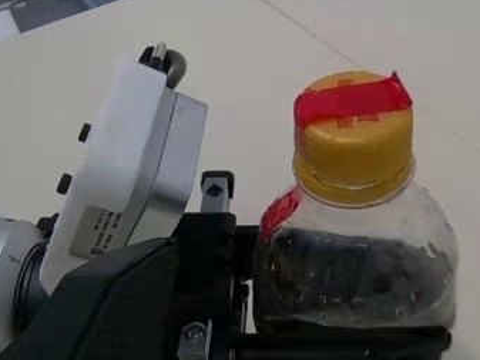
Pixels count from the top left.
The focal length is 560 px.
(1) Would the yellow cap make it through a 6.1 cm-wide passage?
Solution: yes
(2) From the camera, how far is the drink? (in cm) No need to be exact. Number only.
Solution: 16
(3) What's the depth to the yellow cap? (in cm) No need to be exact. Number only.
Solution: 13
